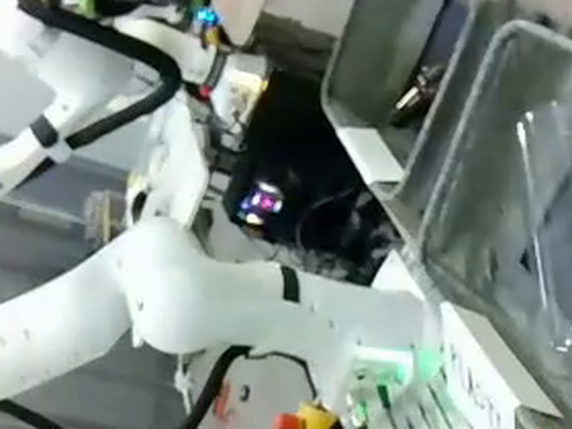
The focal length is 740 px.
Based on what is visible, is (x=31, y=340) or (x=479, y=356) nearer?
(x=479, y=356)

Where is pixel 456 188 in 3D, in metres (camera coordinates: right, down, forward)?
(0.134, -0.021, 0.574)

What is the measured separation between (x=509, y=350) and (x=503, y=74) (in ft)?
0.69

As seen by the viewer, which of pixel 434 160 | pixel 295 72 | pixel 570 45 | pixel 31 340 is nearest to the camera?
pixel 570 45

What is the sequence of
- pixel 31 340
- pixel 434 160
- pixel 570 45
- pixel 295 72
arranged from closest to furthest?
pixel 570 45, pixel 434 160, pixel 31 340, pixel 295 72

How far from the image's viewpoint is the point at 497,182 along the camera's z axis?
0.58m

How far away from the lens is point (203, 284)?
0.86 meters

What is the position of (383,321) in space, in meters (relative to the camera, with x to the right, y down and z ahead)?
(0.127, 0.139, 0.953)

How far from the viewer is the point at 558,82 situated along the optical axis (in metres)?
0.55

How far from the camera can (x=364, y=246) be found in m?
2.73

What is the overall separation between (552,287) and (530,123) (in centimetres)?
13.0

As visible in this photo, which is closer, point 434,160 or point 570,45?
point 570,45

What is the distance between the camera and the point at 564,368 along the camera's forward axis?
1.553 feet

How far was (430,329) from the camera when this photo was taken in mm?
925

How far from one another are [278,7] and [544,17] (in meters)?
1.27

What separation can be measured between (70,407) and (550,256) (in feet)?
12.24

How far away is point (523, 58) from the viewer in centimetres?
54.1

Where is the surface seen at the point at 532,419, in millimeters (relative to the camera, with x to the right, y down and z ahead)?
(154, 126, 431)

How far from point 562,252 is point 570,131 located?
0.10m

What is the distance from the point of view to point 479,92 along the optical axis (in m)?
0.55

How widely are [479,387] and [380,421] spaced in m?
0.45

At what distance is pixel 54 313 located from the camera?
0.85 meters

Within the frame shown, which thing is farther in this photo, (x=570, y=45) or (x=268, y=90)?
(x=268, y=90)
